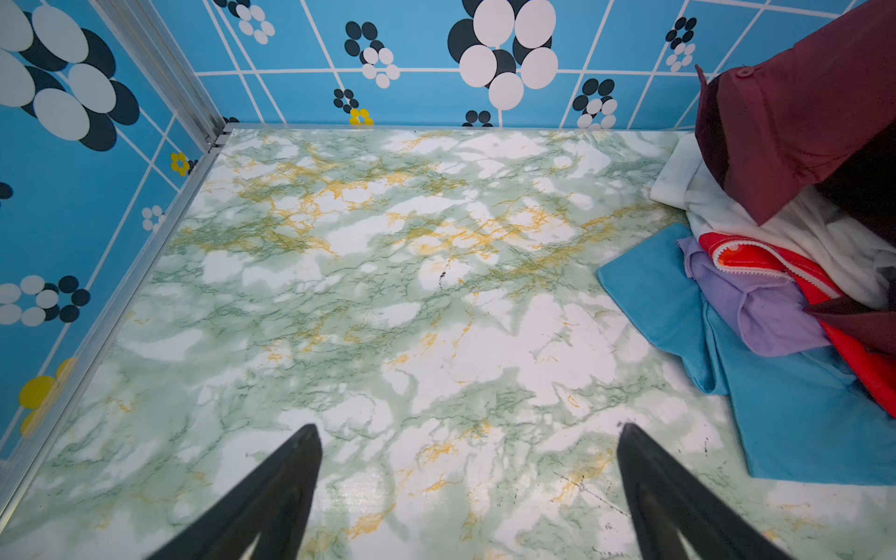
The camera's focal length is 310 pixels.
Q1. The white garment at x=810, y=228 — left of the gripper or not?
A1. no

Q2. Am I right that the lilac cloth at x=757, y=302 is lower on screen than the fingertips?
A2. no

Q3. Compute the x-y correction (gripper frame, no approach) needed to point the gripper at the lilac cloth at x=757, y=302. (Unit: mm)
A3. right 289 mm, down 83 mm

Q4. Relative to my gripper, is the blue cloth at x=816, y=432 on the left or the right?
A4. right

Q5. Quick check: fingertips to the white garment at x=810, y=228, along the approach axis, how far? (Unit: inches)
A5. 8.5 in

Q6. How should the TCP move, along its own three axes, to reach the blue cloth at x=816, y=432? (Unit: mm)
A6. right 316 mm, down 166 mm, forward 120 mm

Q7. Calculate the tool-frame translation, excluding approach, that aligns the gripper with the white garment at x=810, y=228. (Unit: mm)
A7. right 334 mm, down 20 mm

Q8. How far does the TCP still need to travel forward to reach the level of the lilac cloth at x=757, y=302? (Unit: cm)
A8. 19.2 cm

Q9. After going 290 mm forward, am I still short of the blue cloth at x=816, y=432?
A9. no

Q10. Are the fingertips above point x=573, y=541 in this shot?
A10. yes

